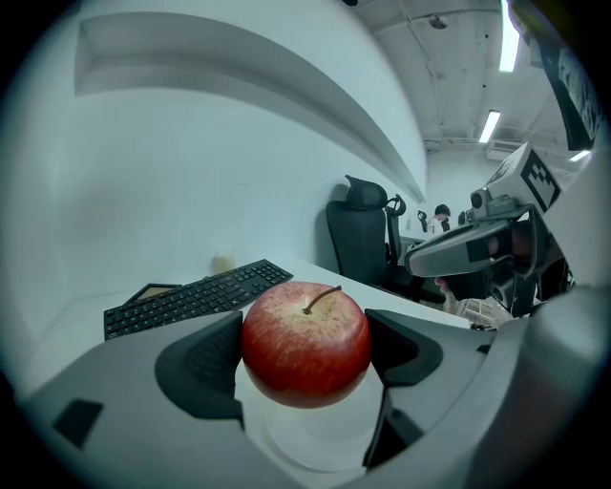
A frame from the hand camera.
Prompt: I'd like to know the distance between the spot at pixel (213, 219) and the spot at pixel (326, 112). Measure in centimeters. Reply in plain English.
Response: Roughly 75.3 cm in a straight line.

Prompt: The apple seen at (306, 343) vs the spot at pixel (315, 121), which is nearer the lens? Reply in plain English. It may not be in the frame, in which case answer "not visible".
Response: Should be the apple seen at (306, 343).

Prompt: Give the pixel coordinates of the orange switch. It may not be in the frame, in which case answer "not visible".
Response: not visible

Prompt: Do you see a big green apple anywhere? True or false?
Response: False.

